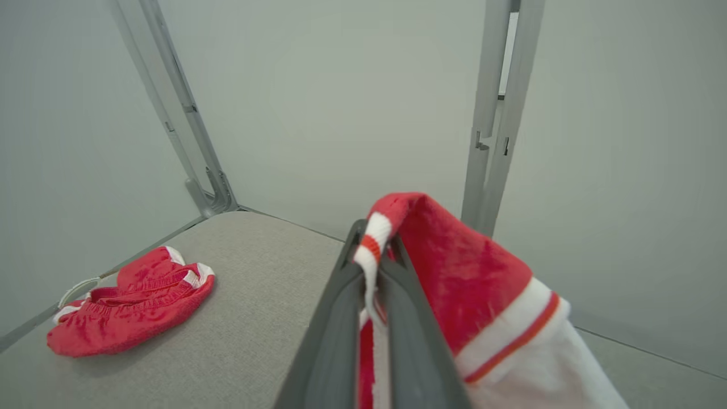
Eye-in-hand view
For this image, determine the depth of the grey post at 489,113. Tell me briefly.
Looks like 50 centimeters.
For this image, determine the depth of point 199,378. Tell me briefly.
Looks like 31 centimeters.
For this image, determine the depth of point 325,141. Tell me briefly.
Looks like 73 centimeters.
For this image, determine the depth of point 550,25. Tell me briefly.
Looks like 40 centimeters.
For this image, determine the depth of point 94,177. Tell me briefly.
Looks like 84 centimeters.
For this image, determine the depth of point 150,344. Tell me briefly.
Looks like 35 centimeters.
